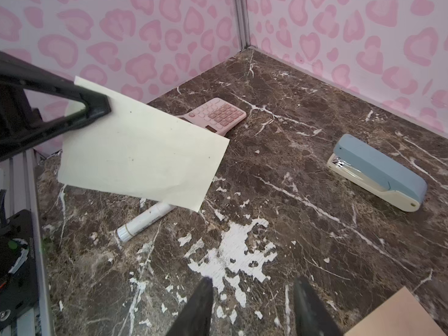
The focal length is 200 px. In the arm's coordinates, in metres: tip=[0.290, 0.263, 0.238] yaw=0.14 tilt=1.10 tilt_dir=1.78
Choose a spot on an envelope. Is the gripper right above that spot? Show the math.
Envelope: at (400, 316)
Going straight down, the gripper lands at: (271, 299)
Error right in the picture ~ 0.161 m
Error up in the picture ~ -0.019 m
Picture right, in the arm's axes = (cos(yaw), sin(yaw)) = (cos(0.14), sin(0.14)) = (0.990, 0.140)
Picture up, in the arm's axes = (-sin(yaw), cos(yaw)) = (-0.140, 0.990)
Move = error right * picture right + error up * picture up = 0.161 * (0.990, 0.140) + (-0.019) * (-0.140, 0.990) = (0.162, 0.004) m
Goal = tip + move = (0.290, 0.263) + (0.162, 0.004) = (0.452, 0.267) m
Length of the move = sqrt(0.162**2 + 0.004**2) = 0.162 m
Lined up (within 0.02 m)? 0.162 >= 0.02, so no
